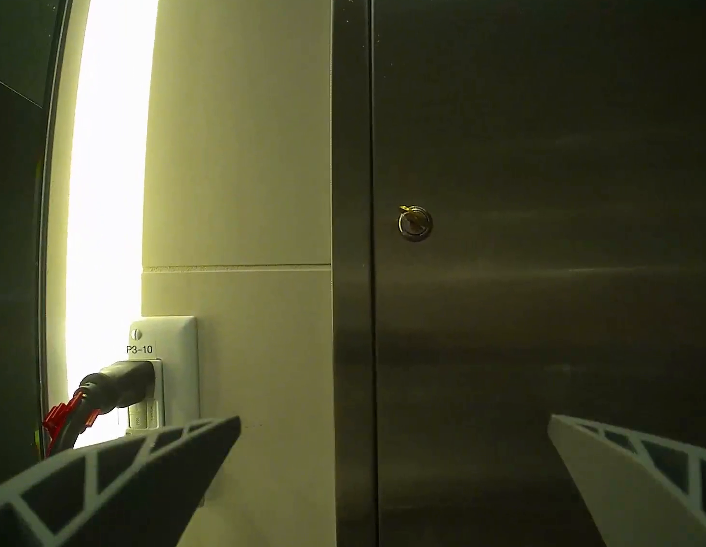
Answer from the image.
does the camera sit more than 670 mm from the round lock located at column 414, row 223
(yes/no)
No.
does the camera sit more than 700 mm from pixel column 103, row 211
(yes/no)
No.
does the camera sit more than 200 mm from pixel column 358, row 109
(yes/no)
Yes.
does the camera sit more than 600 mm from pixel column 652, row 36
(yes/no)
No.
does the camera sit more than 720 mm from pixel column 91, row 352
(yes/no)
No.
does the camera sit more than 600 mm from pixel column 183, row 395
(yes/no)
No.
